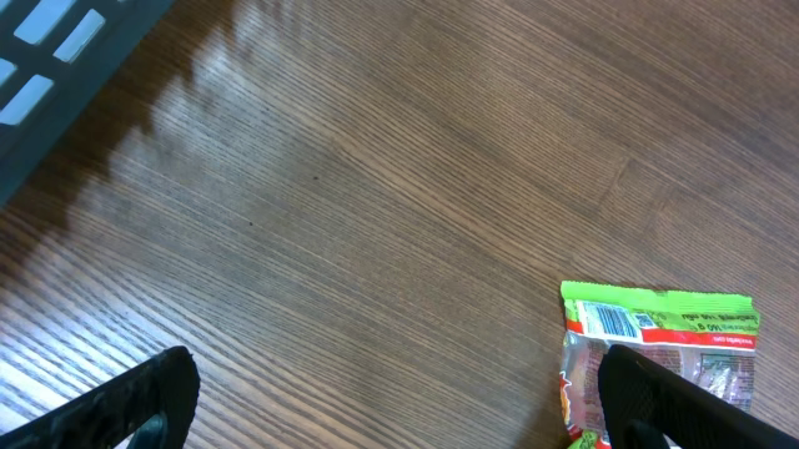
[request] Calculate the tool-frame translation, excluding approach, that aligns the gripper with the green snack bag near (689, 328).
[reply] 19.0 centimetres to the right, 10.4 centimetres down
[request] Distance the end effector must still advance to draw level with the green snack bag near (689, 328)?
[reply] 13.7 centimetres
